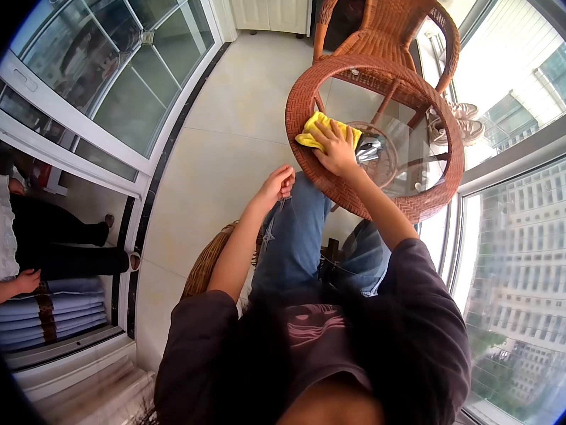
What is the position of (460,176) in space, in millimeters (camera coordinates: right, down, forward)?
(518, -103, 475)

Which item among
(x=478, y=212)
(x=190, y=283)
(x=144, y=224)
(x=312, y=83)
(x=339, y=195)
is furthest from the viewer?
(x=144, y=224)

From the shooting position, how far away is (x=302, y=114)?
0.513 metres

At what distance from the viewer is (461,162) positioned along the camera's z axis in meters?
0.477

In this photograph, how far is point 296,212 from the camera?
0.511 m

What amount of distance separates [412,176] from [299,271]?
621 millimetres

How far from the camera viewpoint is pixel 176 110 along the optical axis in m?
1.076

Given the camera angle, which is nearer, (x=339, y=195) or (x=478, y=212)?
(x=339, y=195)

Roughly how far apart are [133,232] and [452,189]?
142.2cm

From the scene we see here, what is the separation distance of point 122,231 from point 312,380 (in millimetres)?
1338

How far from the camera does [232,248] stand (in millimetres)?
378

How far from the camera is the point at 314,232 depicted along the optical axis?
526 millimetres

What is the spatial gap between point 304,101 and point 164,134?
36.93 inches

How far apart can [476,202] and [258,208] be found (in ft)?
2.890

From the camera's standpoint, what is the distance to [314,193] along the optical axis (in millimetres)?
518

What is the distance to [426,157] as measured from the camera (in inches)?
28.00

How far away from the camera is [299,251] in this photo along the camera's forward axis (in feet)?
1.688

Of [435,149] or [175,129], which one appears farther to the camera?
[175,129]

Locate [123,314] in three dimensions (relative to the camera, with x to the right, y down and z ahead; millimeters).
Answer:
(-945, 592, 912)

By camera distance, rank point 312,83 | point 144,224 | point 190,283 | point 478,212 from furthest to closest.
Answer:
point 144,224 → point 478,212 → point 312,83 → point 190,283

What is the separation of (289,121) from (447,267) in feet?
2.349

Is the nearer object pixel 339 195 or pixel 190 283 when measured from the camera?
pixel 190 283

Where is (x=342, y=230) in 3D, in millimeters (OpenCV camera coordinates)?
(349, 105, 1244)
